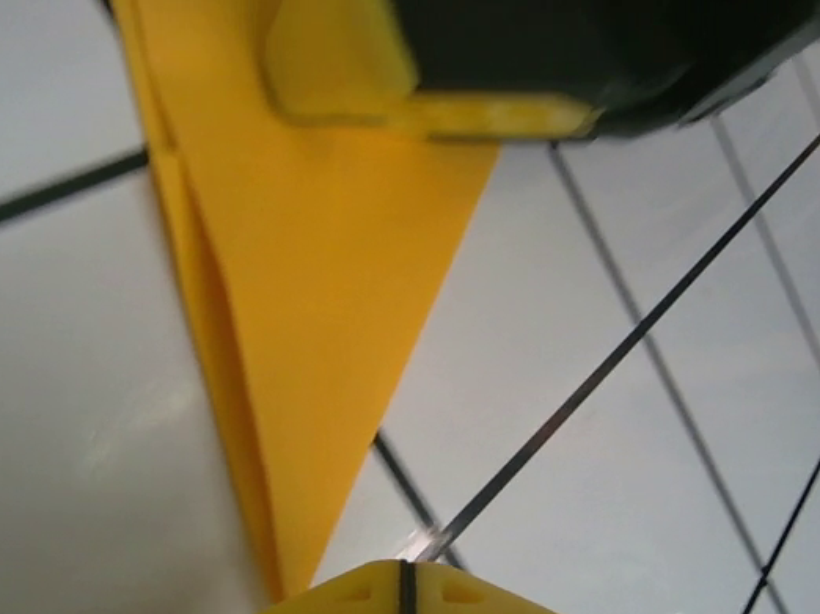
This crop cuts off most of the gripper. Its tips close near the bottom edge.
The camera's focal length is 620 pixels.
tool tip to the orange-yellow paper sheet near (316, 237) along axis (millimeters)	63
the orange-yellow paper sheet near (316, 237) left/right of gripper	left
